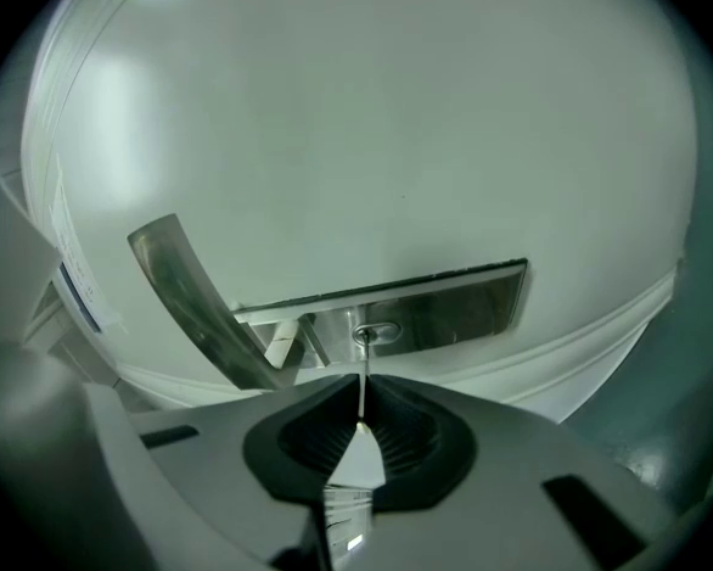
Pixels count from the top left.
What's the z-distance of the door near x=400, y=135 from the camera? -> 8 centimetres
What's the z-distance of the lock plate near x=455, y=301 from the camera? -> 13 centimetres
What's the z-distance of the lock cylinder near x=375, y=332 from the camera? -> 14 centimetres
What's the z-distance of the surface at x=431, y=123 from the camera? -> 8 centimetres
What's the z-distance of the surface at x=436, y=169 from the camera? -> 9 centimetres
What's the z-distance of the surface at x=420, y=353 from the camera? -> 17 centimetres
